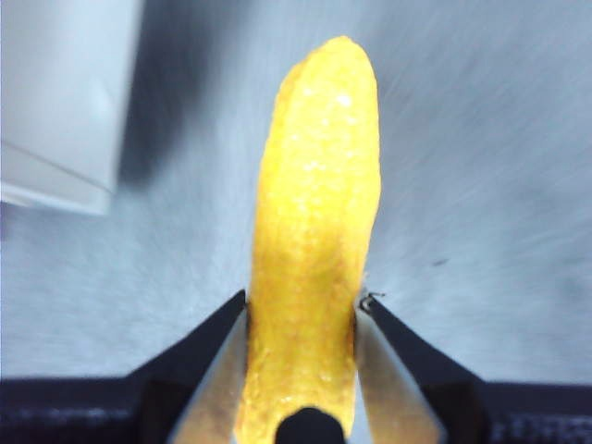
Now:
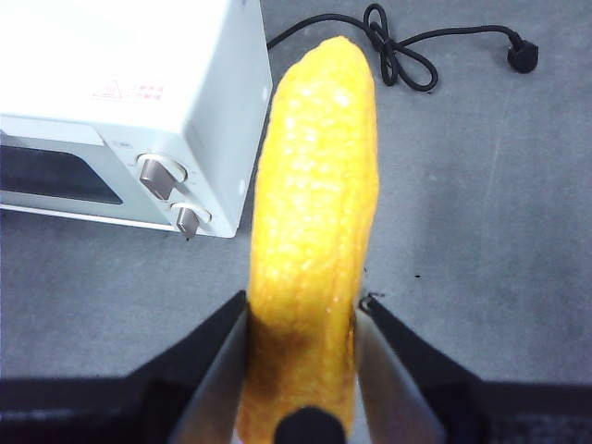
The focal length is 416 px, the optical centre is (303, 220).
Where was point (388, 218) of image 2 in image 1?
[392, 163]
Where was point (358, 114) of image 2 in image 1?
moved
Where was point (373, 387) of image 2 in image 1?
on the gripper
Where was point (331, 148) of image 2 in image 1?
moved
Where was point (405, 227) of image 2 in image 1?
[419, 178]
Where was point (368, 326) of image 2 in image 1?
on the gripper
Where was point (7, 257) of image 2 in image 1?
out of view
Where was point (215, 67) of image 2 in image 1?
out of view
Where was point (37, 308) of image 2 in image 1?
out of view
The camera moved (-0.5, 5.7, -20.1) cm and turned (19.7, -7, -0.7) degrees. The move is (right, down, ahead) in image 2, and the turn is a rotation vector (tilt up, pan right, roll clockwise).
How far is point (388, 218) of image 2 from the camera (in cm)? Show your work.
In image 1: (392, 163)
Lens distortion: small
With the camera's turn undone = (392, 163) rotated by (-19.7, 7, 0.7) degrees = (449, 310)
Parallax in y = 310 − 218 = 92 px
Pixels from centre = 310 − 220 = 90 px
Depth = (focal length × move down − pixels from centre × move ahead) ÷ parallax = (416 × 5.7 − 90 × (-20.1)) ÷ 92 = (2371.2 − (-1809)) ÷ 92 = 4180.2 ÷ 92 = 45.4 cm
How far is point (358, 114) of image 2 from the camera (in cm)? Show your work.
In image 1: it moved, so can't triangulate
Depth ≈ 11.0 cm
